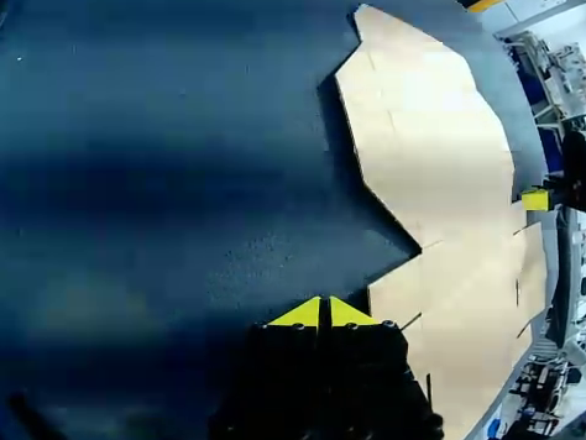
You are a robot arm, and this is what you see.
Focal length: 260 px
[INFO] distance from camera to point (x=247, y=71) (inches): 4
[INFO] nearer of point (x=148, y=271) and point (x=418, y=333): point (x=148, y=271)
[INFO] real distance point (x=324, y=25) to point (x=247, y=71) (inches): 3
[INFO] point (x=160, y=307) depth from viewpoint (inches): 3
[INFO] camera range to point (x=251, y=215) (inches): 4
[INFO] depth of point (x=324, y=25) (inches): 5
